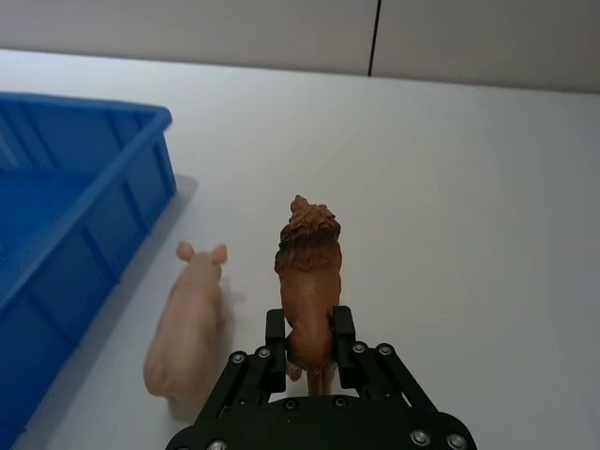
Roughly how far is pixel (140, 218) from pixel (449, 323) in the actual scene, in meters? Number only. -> 0.226
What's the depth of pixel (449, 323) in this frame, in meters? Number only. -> 0.234
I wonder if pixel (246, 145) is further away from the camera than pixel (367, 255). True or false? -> true
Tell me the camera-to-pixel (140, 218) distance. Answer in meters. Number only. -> 0.270
